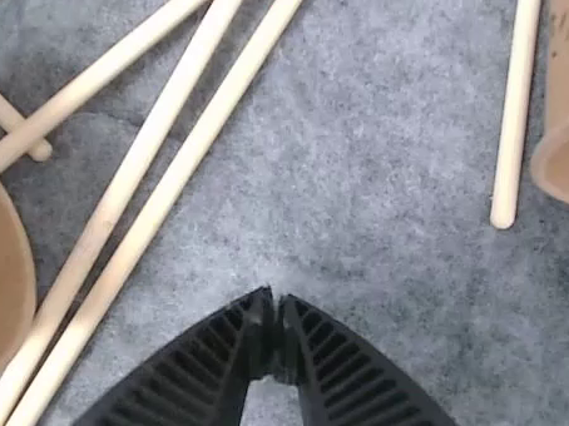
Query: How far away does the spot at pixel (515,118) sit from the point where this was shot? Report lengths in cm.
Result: 13.9
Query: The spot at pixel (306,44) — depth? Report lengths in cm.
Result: 14.7
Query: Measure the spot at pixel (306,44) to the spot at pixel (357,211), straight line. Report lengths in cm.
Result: 4.5
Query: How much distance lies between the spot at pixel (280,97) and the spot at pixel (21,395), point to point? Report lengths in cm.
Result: 9.6
